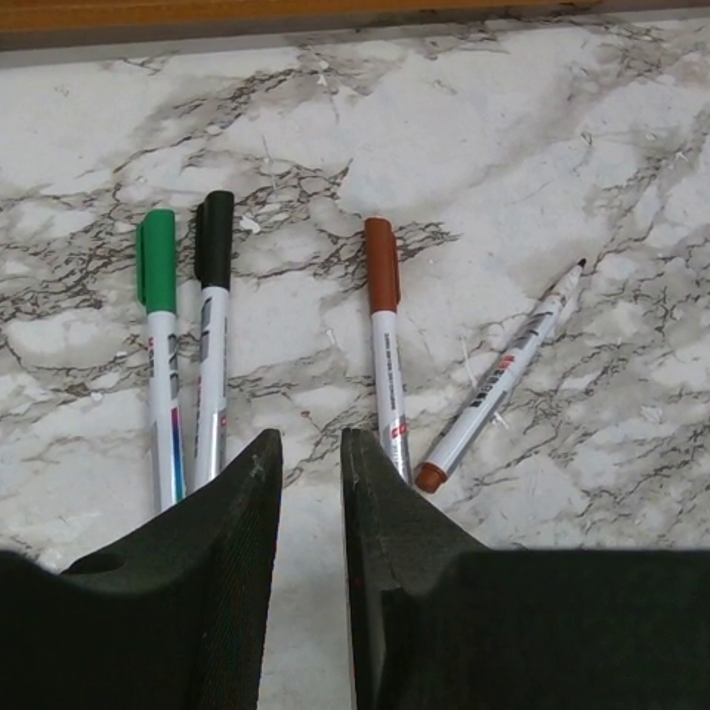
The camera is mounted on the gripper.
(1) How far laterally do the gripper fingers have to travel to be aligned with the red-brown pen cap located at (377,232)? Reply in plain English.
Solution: That's 2.3 centimetres to the right.
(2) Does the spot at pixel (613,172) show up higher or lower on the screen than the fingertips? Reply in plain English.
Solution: In the image, the spot at pixel (613,172) appears higher than the fingertips.
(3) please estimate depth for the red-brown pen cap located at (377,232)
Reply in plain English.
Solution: About 26.3 centimetres from the camera.
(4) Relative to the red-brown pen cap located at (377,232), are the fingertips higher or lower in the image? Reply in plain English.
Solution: In the image, the fingertips appear lower than the red-brown pen cap located at (377,232).
